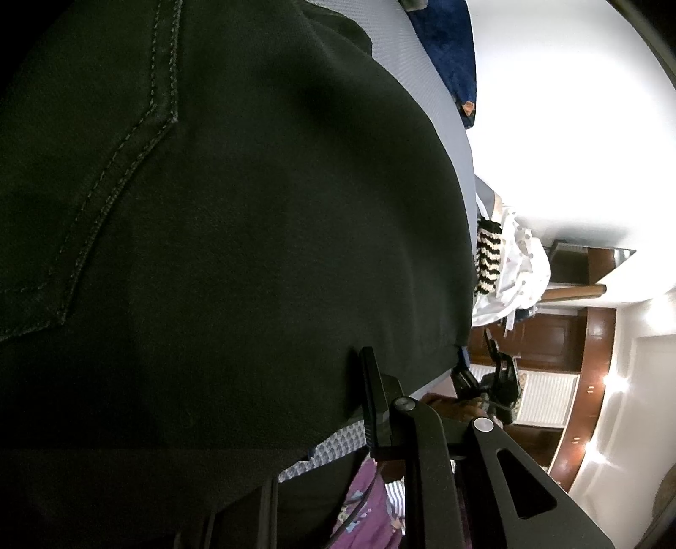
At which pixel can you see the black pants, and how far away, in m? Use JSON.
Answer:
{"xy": [237, 220], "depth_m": 0.087}

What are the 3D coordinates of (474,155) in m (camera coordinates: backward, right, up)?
(-0.730, 0.463, 0.436)

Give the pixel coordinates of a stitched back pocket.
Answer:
(85, 202)

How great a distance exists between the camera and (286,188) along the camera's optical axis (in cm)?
10.1

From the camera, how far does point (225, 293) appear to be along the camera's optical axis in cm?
8.5

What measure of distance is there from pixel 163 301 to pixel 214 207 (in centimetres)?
3.6

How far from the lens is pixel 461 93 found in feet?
1.392

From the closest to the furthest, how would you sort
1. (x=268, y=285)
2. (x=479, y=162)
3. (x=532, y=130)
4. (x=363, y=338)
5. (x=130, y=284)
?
1. (x=130, y=284)
2. (x=268, y=285)
3. (x=363, y=338)
4. (x=532, y=130)
5. (x=479, y=162)

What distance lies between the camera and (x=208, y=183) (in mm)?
78

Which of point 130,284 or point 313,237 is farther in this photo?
point 313,237

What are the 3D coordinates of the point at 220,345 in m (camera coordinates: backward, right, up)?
(-0.082, -0.041, -0.021)

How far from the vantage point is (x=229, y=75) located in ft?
0.246

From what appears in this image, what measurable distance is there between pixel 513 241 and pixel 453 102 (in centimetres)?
77.8

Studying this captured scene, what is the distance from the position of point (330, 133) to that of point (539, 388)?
3904mm

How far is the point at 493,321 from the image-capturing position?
983mm

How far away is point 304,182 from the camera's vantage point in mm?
107

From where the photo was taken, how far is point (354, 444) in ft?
0.436

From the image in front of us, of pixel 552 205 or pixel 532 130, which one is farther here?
pixel 552 205

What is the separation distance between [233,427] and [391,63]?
0.319 meters
